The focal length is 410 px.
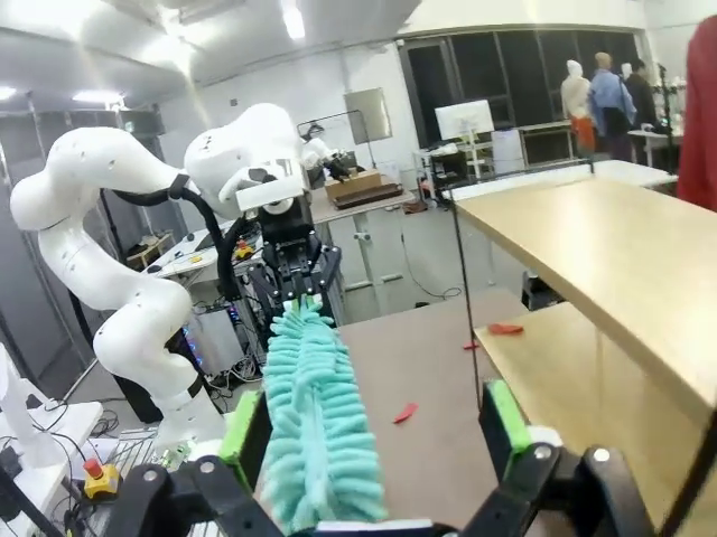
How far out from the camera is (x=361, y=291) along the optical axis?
332.4 cm

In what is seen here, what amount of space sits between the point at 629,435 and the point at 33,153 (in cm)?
441.7

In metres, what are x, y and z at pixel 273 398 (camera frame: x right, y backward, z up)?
(-0.058, -0.265, -0.082)

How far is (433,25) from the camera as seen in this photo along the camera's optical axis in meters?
5.293

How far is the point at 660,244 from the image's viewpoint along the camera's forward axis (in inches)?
9.23

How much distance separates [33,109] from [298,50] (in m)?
3.690

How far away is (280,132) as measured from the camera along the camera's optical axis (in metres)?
0.562

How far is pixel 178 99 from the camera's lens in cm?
516.0

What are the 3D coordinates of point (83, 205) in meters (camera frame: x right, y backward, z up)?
(-0.549, -0.665, 0.148)

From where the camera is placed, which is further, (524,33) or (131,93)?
(524,33)

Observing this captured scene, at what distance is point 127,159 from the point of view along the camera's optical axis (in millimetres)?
581

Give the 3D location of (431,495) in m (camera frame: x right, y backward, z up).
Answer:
(0.097, -0.476, -0.286)

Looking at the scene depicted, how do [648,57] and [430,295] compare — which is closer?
[430,295]

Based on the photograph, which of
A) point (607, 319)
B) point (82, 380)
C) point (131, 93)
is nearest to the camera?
point (607, 319)

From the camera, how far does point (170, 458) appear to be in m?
0.757

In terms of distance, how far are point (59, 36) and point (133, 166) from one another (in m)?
2.845

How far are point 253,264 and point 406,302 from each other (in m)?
1.317

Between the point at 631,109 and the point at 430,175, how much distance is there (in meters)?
2.906

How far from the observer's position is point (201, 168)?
53.3cm

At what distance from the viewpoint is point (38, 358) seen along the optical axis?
278.4cm

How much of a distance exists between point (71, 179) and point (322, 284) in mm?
504

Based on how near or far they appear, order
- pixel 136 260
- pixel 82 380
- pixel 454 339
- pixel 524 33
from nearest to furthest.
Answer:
pixel 454 339, pixel 82 380, pixel 136 260, pixel 524 33

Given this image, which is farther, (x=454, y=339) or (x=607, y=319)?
(x=454, y=339)
